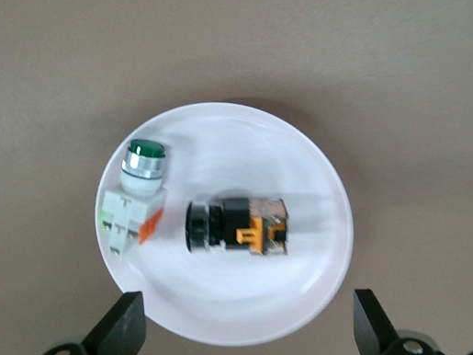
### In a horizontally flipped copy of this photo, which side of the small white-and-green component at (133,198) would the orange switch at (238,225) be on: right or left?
left

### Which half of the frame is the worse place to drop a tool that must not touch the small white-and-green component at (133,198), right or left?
left

